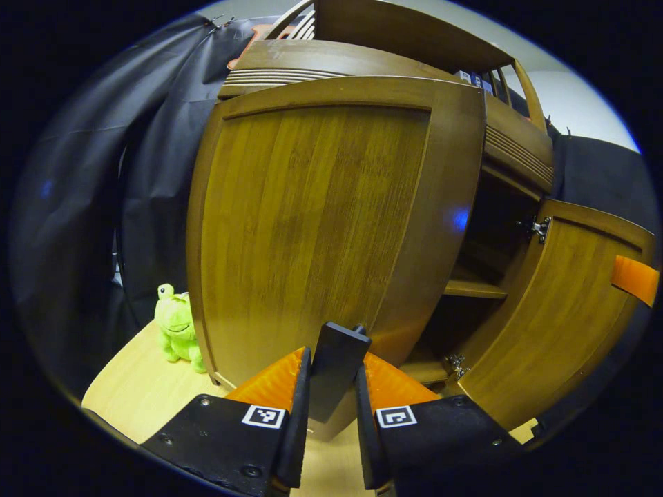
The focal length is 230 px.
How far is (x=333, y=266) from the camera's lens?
129 millimetres

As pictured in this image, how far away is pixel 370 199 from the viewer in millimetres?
113

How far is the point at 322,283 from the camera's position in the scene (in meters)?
0.13

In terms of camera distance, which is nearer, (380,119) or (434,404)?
(434,404)

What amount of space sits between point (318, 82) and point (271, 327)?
0.20 metres

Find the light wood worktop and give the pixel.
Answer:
(132, 393)

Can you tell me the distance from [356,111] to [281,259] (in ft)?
0.37

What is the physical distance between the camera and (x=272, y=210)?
0.13 m

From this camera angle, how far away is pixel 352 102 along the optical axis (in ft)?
0.34

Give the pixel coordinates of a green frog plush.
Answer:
(175,324)

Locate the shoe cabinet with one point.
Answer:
[478,263]

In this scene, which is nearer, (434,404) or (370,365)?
(434,404)

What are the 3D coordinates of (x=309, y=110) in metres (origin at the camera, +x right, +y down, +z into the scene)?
(-0.013, -0.094, 0.108)

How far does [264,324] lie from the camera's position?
0.16 m

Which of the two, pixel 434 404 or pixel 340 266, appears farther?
pixel 340 266

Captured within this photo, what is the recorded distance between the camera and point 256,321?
15.8 cm

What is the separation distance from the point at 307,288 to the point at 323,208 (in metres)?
0.06

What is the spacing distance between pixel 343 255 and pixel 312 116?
0.317 ft

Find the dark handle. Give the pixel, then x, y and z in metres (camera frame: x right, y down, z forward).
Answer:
(335, 359), at (0.003, 0.073, 0.113)

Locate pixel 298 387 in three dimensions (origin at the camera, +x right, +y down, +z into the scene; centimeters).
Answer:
(-1.7, 7.9, 9.0)

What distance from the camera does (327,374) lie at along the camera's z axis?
117mm
